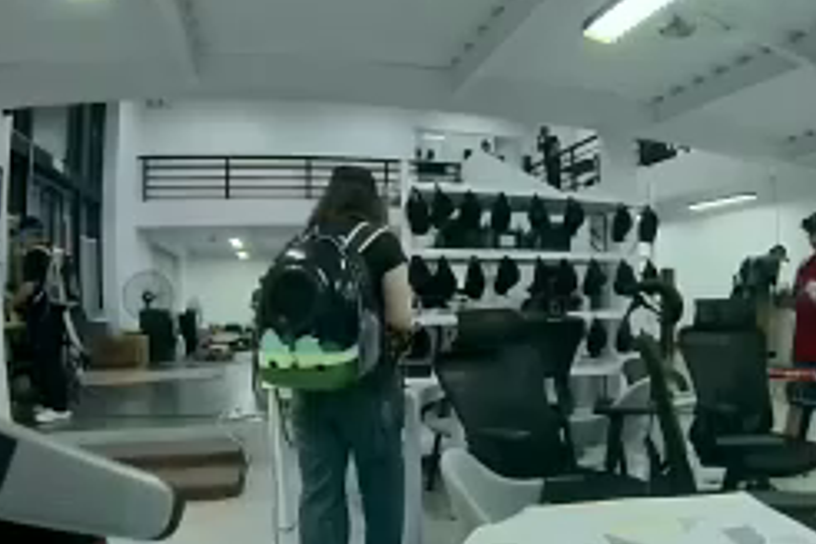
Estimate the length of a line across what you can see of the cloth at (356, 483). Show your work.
Actual span ≈ 35.2 cm
Edge pixels: (304, 485), (404, 482)
Span in pixels = sqrt((404 - 304)^2 + (485 - 482)^2) = 100 px
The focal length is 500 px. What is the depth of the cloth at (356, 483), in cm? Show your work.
Distance = focal length * actual span / span in pixels = 500 * 35.2 / 100 = 176.0 cm
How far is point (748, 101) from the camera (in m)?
3.57
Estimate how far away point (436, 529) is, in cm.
236.7
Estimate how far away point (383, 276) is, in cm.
166.7
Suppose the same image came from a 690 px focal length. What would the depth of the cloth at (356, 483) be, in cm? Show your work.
Distance = focal length * actual span / span in pixels = 690 * 35.2 / 100 = 242.9 cm
